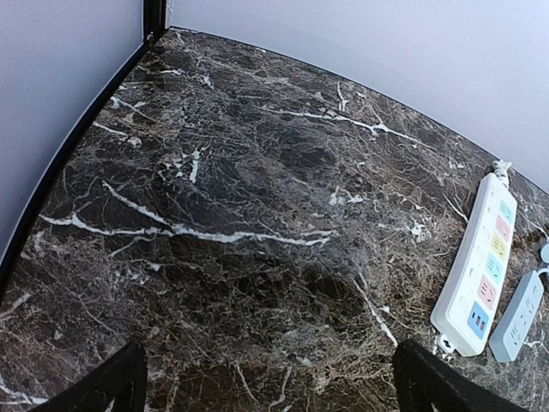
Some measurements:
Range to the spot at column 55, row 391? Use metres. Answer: Around 0.159 metres.
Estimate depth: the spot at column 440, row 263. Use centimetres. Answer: Looks like 31.1 centimetres.
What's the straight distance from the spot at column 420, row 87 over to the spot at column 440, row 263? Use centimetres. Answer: About 30.9 centimetres apart.
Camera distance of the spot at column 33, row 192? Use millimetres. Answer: Maybe 255 millimetres.
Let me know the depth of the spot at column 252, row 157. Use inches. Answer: Looks like 12.2 inches.
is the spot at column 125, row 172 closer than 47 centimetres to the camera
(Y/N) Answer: Y
